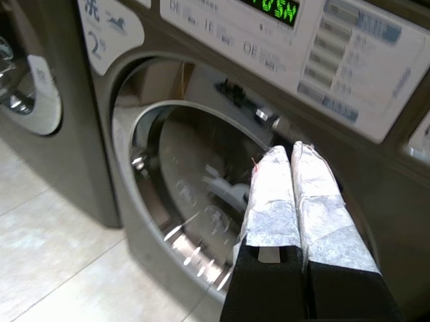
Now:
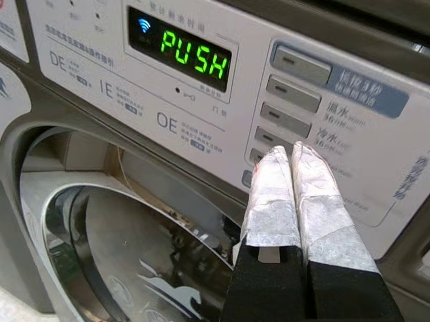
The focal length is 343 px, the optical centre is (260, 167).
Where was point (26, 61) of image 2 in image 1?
[148, 6]
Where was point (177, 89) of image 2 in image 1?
[261, 27]
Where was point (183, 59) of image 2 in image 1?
[267, 7]
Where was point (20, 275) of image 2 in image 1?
[93, 192]
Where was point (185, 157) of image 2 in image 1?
[258, 75]
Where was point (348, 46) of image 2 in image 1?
[369, 1]
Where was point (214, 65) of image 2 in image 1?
[287, 11]
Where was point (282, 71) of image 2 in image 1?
[330, 15]
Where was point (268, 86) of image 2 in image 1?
[320, 24]
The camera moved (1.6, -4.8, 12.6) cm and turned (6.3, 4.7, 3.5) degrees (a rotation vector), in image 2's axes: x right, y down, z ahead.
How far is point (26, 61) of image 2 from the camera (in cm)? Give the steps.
Same point in image 1: (148, 6)
Lens distortion: small
Without the rotation = (148, 6) rotated by (-6.3, -4.7, -3.5) degrees = (113, 53)
Shift in x = 113 − 26 = 87 px
Pixels from centre = 113 − 260 = -147 px
Depth = (focal length × move right − pixels from centre × move ahead) / shift = (343 × 1.6 − (-147) × 12.6) / 87 = (548.8 − (-1852.2)) / 87 = 2401 / 87 = 27.6 cm
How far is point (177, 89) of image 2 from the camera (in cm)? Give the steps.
Same point in image 1: (261, 27)
Lens distortion: small
Without the rotation = (261, 27) rotated by (-6.3, -4.7, -3.5) degrees = (226, 70)
Shift in x = 226 − 177 = 49 px
Pixels from centre = 226 − 260 = -34 px
Depth = (focal length × move right − pixels from centre × move ahead) / shift = (343 × 1.6 − (-34) × 12.6) / 49 = (548.8 − (-428.4)) / 49 = 977.2 / 49 = 19.9 cm
